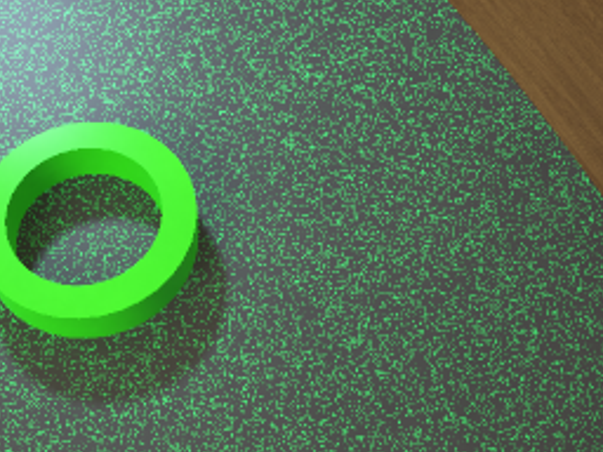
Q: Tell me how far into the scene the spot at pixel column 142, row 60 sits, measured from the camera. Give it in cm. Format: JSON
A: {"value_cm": 47.3}
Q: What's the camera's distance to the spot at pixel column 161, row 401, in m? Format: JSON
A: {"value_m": 0.378}
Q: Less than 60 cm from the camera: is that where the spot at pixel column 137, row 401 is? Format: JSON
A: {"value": true}
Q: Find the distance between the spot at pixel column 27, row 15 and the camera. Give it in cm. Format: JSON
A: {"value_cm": 48.7}
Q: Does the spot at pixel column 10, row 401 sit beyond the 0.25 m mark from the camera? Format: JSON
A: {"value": true}
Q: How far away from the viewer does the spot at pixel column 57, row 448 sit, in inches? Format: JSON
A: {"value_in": 14.3}
